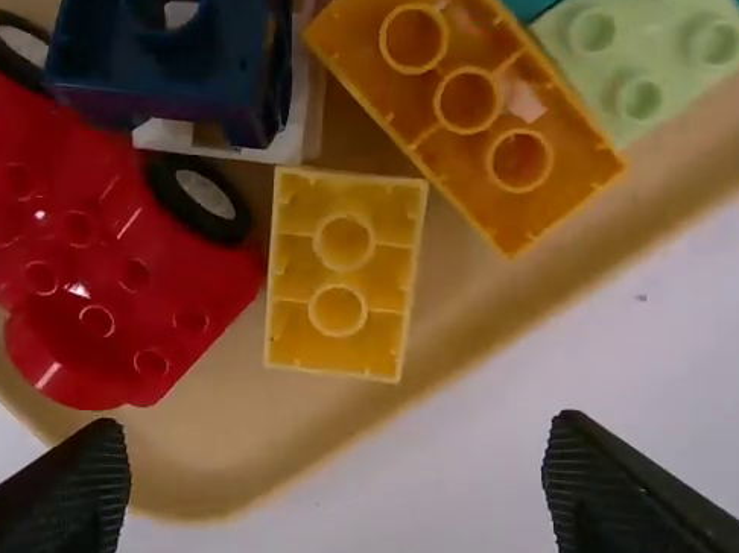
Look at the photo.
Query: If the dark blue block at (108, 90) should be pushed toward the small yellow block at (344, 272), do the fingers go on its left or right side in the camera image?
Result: left
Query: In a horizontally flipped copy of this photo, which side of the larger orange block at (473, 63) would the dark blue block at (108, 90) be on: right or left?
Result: right
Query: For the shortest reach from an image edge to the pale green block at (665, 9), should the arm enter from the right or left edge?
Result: right
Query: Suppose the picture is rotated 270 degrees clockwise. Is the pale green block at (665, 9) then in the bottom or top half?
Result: top
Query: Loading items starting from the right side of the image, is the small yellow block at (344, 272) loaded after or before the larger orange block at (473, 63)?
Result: after
